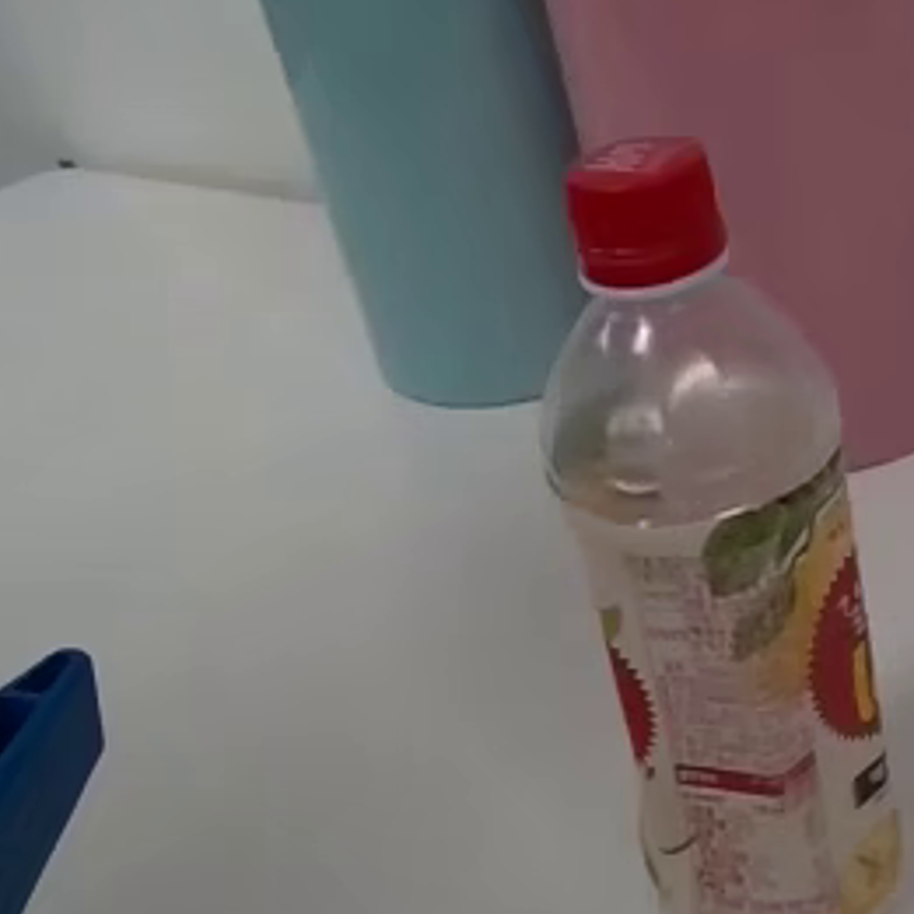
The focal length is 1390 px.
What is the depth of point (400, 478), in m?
0.60
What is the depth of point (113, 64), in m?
1.03
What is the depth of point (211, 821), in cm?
43.3
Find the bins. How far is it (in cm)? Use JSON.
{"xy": [723, 103], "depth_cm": 47.6}
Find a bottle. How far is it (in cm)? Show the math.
Position in the image: (716, 579)
Edge pixels: (588, 579), (854, 535)
Span in the image = sqrt((854 - 588)^2 + (579 - 535)^2) = 270 px
True span: about 6.1 cm
Depth = focal length * true span / span in the image = 1390 * 6.1 / 270 = 31.4 cm
